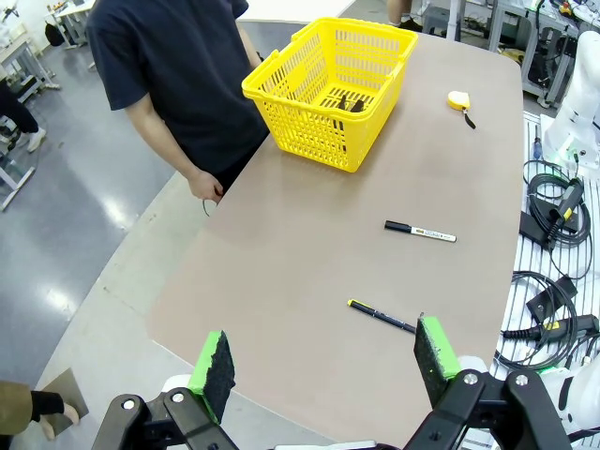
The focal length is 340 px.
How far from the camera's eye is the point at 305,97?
2.567 feet

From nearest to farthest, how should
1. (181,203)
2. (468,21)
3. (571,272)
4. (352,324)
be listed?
(352,324) < (571,272) < (181,203) < (468,21)

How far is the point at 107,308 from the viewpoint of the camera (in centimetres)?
157.3

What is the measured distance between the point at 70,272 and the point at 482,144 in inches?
84.70

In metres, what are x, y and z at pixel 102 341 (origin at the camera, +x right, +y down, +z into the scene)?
(-1.010, 0.584, 1.477)

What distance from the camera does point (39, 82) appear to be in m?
3.188

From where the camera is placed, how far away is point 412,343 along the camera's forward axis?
504mm

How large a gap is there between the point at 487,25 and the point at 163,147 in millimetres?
3123

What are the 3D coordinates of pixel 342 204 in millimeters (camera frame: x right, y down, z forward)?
(85, -46, 657)

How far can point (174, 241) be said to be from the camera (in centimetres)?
174.2

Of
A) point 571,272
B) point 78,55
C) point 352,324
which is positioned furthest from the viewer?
point 78,55

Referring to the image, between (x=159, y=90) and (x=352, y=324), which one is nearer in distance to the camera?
(x=352, y=324)

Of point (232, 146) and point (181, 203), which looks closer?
point (232, 146)

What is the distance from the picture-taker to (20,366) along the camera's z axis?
4.722ft

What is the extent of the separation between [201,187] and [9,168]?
2.938m

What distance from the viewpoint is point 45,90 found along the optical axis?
3.239 m

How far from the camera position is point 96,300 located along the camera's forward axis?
1.606 metres

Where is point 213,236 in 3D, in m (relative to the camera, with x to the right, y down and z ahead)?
(-0.168, 0.017, 0.654)

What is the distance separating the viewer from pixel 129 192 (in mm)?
2004

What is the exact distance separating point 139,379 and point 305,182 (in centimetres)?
128.5

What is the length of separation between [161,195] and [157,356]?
3.194 ft

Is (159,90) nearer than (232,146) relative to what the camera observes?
Yes

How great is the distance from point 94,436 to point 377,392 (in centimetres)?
154.0
